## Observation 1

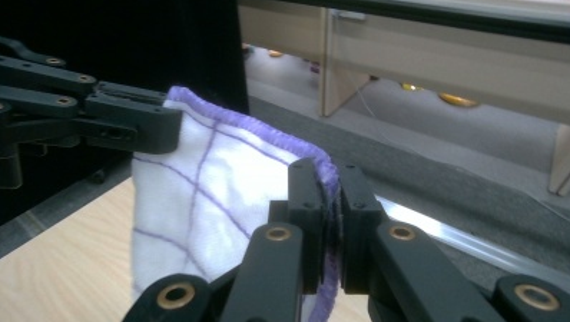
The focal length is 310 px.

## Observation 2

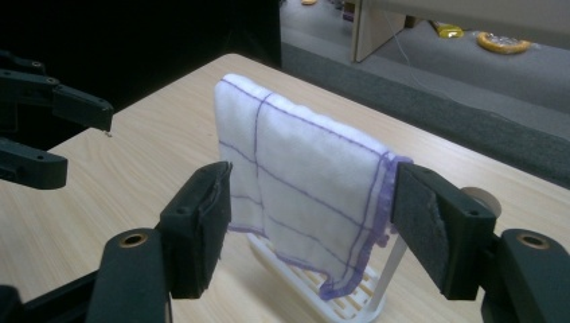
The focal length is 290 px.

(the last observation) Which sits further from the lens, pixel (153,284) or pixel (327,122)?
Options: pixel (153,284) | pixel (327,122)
pixel (327,122)

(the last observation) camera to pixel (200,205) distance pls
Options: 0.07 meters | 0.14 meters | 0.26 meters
0.07 meters

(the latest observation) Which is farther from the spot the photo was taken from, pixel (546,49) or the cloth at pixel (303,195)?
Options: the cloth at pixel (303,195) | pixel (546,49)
pixel (546,49)

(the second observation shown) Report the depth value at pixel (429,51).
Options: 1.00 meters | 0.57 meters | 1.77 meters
1.77 meters

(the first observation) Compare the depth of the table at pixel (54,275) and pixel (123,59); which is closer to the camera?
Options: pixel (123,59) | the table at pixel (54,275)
the table at pixel (54,275)

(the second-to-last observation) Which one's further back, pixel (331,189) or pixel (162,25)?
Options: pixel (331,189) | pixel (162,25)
pixel (162,25)

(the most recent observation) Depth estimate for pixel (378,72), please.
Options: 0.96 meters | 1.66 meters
1.66 meters

